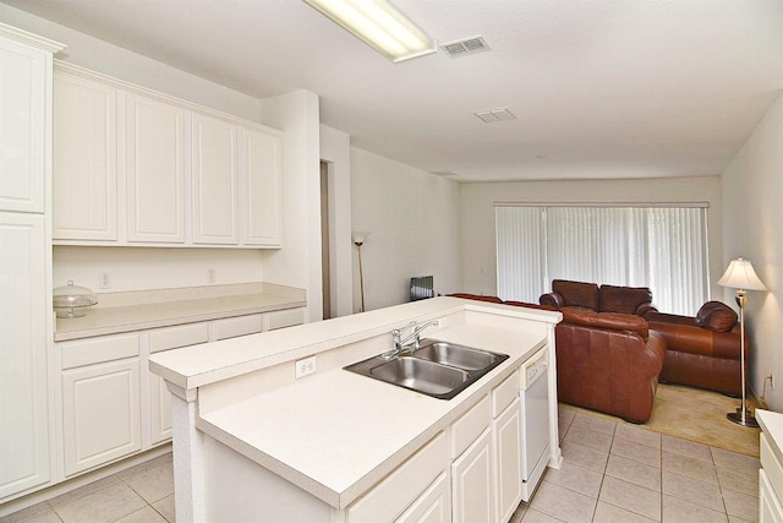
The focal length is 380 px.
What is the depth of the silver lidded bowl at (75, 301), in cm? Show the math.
Opposite edges: (52, 299), (97, 299)
Physical span ≈ 28.4 cm
Apparent span = 97 - 52 = 45 px
Distance from the camera = focal length × physical span / apparent span = 380 × 28.4 / 45 = 239.8 cm
